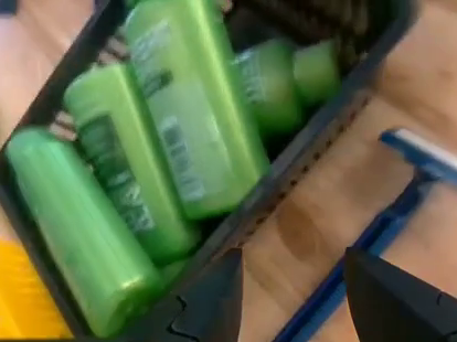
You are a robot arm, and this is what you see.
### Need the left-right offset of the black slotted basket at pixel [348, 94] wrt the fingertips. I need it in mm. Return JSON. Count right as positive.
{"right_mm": 12}

